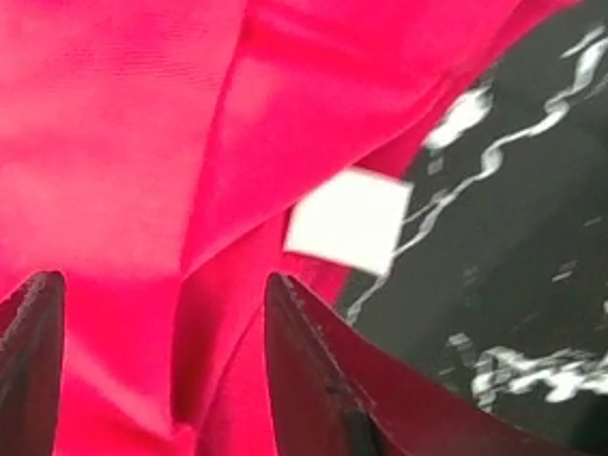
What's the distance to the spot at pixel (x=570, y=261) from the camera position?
27.6 centimeters.
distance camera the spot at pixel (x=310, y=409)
10.6 centimeters.
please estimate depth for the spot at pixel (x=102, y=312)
22.4 centimeters.
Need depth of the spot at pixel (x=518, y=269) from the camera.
27.3 centimeters.
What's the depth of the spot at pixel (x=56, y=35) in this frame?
20.2 centimeters.
